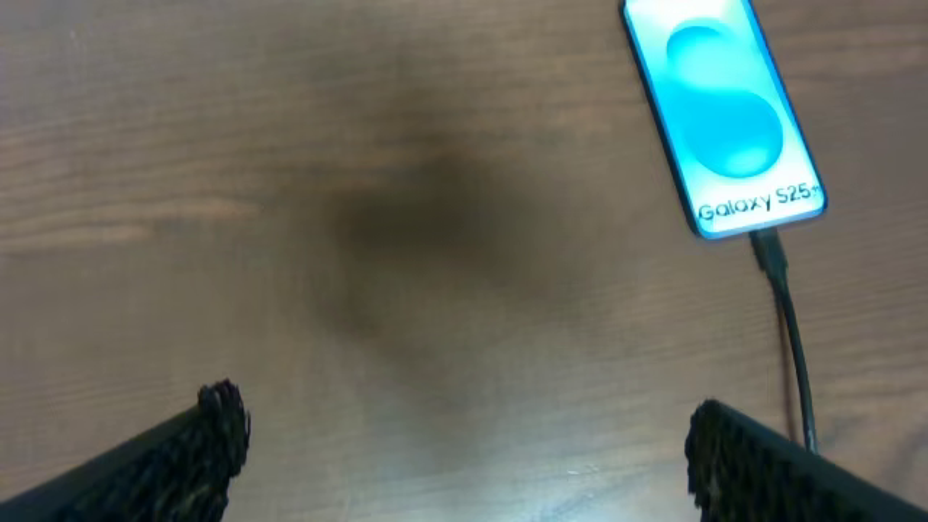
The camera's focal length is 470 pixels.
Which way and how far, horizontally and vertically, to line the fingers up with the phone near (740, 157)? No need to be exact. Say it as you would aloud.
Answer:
right fifteen centimetres; up one centimetre
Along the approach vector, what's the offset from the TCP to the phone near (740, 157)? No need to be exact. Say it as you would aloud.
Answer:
nineteen centimetres
